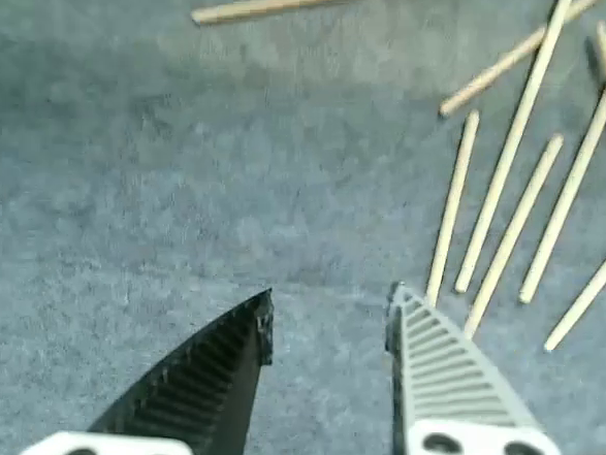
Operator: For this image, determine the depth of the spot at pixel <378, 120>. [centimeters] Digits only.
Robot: 23.5
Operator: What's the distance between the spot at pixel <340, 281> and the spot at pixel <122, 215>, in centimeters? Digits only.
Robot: 12.2
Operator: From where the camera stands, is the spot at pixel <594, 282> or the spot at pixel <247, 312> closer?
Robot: spot at pixel <247, 312>
